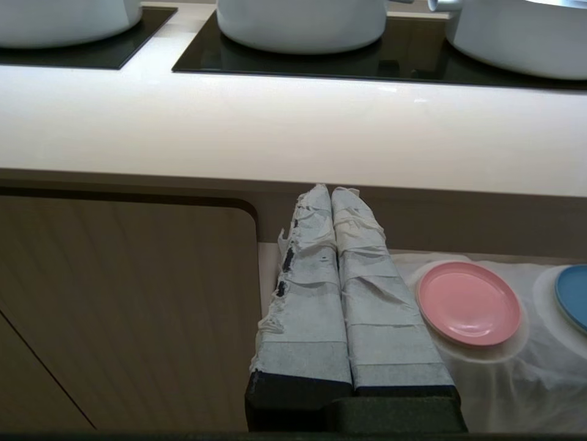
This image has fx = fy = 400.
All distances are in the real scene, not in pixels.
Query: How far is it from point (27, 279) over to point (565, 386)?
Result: 92.8cm
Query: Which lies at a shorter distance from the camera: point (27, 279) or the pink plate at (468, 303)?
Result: Point (27, 279)
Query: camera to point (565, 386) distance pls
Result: 72.7cm
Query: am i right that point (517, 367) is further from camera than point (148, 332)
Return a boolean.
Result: True
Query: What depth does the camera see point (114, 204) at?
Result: 45.2cm
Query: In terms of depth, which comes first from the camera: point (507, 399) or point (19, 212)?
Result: Point (19, 212)
